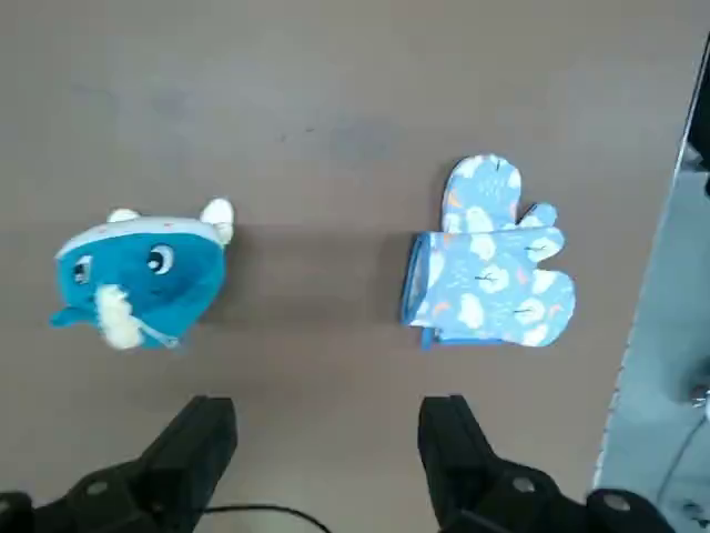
Where in the image can you see a doll? Answer "N/A" if you can't see it.
column 142, row 277
is the spot at column 651, row 235 more distant from the lens than the spot at column 105, row 304
(Y/N)
Y
Do you have the mitt in sight? (Y/N)
Y
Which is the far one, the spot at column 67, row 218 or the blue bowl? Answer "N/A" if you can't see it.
N/A
